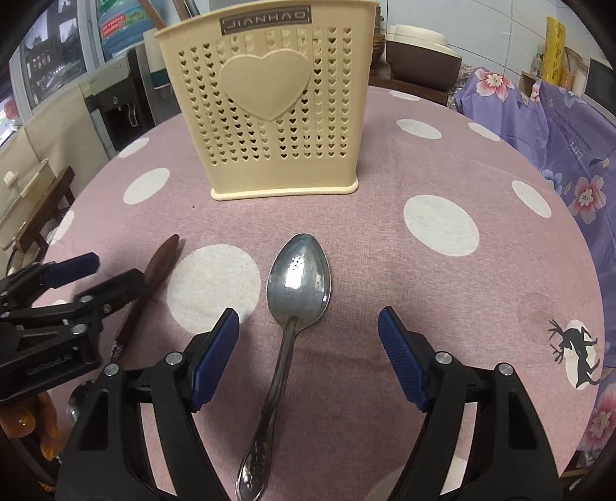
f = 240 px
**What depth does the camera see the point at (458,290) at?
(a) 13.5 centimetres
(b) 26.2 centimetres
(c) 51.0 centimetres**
a

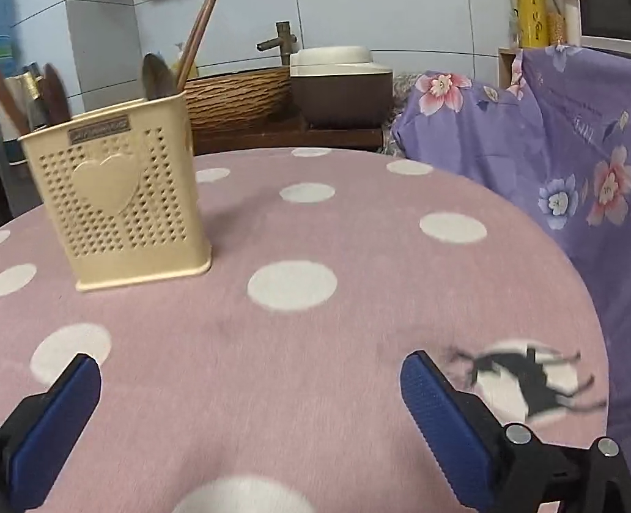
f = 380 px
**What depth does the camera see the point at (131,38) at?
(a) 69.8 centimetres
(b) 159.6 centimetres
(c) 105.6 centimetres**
c

